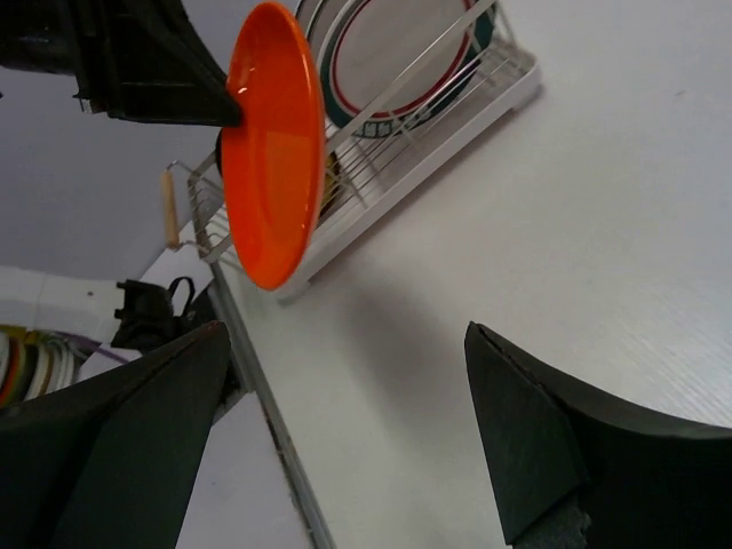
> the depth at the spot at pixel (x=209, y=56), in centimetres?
29.5 cm.
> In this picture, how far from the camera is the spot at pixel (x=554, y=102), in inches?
19.3 in.
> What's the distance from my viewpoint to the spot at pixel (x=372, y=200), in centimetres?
56.9 cm.
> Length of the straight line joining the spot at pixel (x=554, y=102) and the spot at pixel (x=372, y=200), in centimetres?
23.4 cm.
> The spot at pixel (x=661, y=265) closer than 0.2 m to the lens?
No.
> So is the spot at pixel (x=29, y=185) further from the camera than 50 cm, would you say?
Yes.
